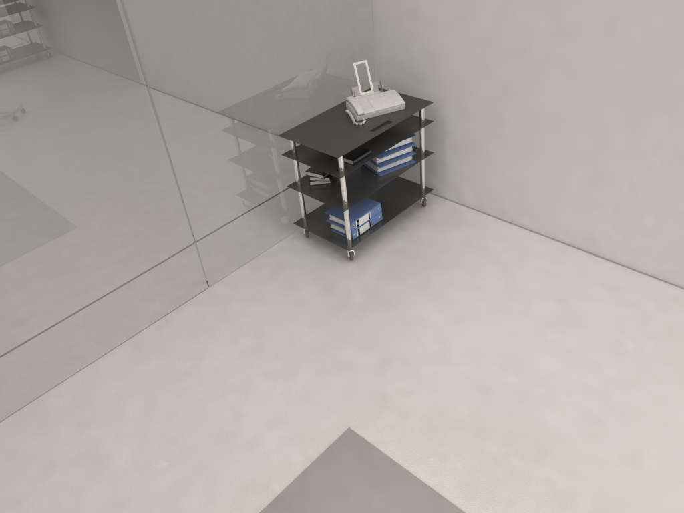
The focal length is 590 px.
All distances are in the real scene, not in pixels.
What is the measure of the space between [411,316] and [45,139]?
2.28 meters

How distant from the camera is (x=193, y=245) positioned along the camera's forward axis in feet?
12.8

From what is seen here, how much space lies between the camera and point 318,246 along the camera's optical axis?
14.4ft

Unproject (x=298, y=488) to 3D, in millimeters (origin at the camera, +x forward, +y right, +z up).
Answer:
(2852, -211, -1117)

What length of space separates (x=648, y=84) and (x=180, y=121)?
2.64 m

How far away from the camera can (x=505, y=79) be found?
384 cm

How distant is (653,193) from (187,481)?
3.08 m

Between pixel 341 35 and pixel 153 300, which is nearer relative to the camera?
pixel 153 300

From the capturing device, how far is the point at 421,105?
4.15 metres

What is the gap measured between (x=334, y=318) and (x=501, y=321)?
1030 millimetres

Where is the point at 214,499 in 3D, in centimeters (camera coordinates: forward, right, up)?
(285, -62, -117)

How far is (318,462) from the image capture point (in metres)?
2.96

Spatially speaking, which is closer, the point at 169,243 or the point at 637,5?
the point at 637,5

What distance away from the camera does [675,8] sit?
2.97 metres

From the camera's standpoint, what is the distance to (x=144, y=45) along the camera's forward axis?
315 cm

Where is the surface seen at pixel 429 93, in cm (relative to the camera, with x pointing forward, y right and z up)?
(434, 64, 119)

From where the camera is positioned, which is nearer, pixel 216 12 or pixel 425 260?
pixel 216 12

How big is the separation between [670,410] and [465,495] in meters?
1.17

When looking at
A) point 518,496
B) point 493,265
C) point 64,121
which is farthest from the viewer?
point 493,265

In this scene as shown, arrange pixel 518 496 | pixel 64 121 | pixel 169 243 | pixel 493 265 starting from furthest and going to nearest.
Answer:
pixel 493 265
pixel 169 243
pixel 64 121
pixel 518 496

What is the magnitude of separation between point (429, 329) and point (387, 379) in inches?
18.2

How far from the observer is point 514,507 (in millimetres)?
2687

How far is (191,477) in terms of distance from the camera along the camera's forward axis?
296cm
